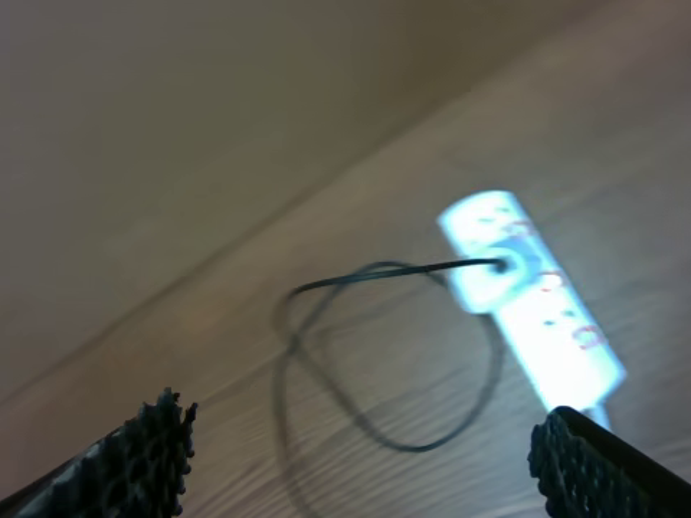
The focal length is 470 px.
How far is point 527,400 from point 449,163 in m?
0.250

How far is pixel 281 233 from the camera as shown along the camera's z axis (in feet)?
1.911

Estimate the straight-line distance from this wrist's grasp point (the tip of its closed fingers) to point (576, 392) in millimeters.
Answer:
342

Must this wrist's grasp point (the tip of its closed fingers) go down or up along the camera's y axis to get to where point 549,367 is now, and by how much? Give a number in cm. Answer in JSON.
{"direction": "down", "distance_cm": 5.8}

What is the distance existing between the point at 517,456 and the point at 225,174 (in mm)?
395

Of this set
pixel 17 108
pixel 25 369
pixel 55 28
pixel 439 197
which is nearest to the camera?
pixel 55 28

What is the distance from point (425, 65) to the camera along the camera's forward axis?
0.453 meters

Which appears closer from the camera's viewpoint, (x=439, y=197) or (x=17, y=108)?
(x=17, y=108)

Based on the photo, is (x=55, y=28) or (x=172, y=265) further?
(x=172, y=265)

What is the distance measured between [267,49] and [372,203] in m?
0.205

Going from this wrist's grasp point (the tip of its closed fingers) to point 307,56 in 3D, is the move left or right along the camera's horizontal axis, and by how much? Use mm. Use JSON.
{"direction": "left", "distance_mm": 38}

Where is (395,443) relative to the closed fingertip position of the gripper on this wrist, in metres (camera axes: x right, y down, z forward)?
(0.044, 0.150, 0.368)

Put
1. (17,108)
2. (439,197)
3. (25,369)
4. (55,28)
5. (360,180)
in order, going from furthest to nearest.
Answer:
(25,369), (360,180), (439,197), (17,108), (55,28)

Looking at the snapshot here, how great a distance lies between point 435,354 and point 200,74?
0.329 m

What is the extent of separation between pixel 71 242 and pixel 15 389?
0.414 metres

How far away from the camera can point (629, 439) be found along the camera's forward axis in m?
0.367

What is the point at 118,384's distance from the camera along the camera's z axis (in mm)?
667

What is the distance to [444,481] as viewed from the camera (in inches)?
17.05

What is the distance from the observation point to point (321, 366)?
20.44 inches

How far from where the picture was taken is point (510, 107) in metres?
0.472

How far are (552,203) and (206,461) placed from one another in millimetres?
486

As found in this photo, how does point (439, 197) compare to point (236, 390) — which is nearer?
point (439, 197)

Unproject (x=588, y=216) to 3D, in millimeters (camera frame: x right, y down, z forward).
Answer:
(222, -39, 413)

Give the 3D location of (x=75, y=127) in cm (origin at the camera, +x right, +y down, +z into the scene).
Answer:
(-21.8, -10.7, 38.9)

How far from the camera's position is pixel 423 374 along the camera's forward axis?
0.463 meters

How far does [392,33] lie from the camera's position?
0.405 m

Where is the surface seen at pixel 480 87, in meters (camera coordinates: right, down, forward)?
(0.145, -0.185, 0.493)
